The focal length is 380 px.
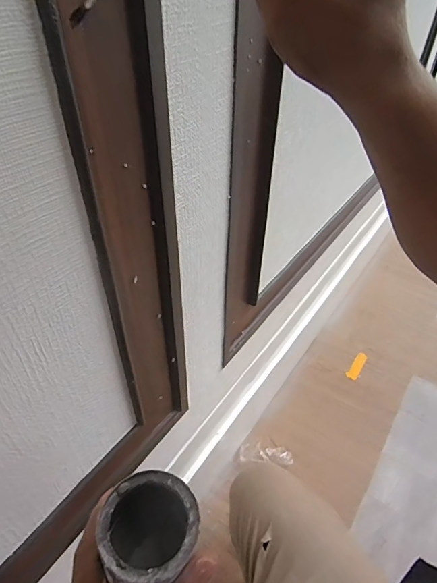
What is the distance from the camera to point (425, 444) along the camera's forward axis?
39.96 inches

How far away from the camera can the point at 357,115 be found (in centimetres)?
22.6

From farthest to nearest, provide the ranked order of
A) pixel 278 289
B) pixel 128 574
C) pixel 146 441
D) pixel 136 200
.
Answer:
pixel 278 289 > pixel 146 441 > pixel 136 200 > pixel 128 574

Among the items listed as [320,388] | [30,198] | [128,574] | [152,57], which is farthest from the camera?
[320,388]

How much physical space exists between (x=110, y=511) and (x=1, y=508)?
7.15 inches

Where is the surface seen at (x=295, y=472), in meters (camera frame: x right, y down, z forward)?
(0.188, 0.442, 0.943)

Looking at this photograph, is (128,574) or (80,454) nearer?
(128,574)

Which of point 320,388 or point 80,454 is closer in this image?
point 80,454

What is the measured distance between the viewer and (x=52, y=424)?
0.375m

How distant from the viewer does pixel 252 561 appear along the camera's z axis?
596mm

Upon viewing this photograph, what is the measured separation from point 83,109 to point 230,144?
193mm

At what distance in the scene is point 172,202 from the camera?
38.6cm

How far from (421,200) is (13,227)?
28.3 centimetres

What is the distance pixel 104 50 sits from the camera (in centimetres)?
27.5

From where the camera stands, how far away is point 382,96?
8.20 inches

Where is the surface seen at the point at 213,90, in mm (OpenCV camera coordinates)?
(-5, -195, 374)

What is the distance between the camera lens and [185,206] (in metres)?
0.413

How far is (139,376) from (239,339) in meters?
0.262

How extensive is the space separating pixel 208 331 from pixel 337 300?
0.802 m

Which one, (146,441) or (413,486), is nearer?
(146,441)

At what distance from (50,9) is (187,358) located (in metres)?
0.430

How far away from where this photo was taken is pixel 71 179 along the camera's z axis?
0.286 m

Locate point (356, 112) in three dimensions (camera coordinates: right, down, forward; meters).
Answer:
(0.080, -0.104, 0.224)
